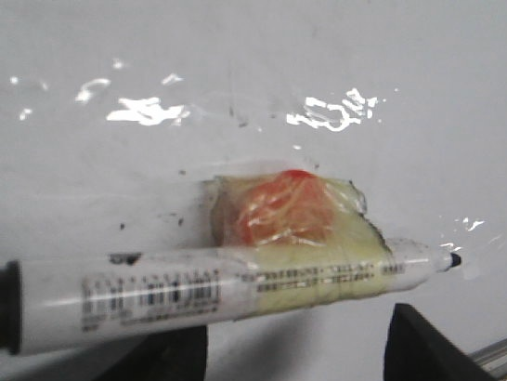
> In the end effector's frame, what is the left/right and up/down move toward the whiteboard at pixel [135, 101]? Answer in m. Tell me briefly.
0.035 m to the left and 0.058 m up, roughly.
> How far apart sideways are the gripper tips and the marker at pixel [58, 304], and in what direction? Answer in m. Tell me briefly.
0.040 m to the left, more or less.
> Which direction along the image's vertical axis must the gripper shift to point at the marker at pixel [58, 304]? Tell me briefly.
Head up to aim at the marker at pixel [58, 304].
